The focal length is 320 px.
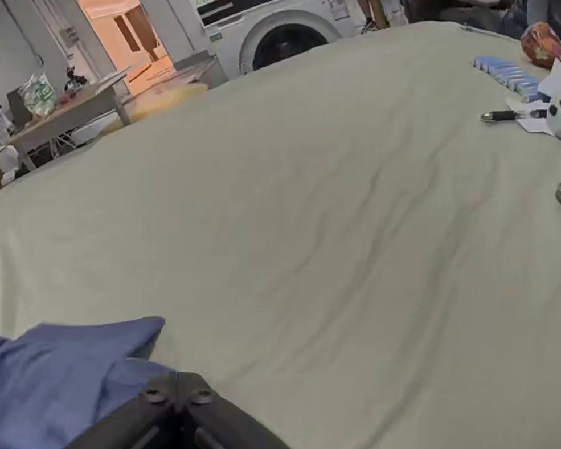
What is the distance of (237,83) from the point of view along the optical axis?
0.942m

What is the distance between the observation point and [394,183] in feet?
1.121

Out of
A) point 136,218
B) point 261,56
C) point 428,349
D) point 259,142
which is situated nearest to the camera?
point 428,349

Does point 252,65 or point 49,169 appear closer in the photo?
point 49,169

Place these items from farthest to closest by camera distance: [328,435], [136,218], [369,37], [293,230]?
[369,37] > [136,218] > [293,230] > [328,435]

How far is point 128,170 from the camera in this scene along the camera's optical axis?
2.064ft

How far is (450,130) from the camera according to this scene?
38.9cm

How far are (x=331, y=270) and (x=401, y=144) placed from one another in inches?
8.31

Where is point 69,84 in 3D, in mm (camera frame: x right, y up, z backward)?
(-2320, 1700, -2951)

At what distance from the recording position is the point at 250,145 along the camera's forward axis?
522 millimetres

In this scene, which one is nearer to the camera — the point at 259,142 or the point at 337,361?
the point at 337,361

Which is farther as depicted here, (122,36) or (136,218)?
(122,36)

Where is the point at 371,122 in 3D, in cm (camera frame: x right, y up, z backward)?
(14.0, 14.6, -46.1)

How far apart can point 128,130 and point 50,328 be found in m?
0.844

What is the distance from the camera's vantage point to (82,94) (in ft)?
3.830

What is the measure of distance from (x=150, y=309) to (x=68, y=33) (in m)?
6.648

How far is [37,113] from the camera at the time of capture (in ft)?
3.415

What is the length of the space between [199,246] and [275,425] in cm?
21.8

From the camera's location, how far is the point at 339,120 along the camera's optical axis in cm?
49.7

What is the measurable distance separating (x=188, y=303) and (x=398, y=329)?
186 mm

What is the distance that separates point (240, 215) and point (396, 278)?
0.196 metres

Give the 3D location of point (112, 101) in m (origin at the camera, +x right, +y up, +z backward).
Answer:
(-0.691, 0.550, -1.198)

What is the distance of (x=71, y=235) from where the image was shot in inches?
18.63
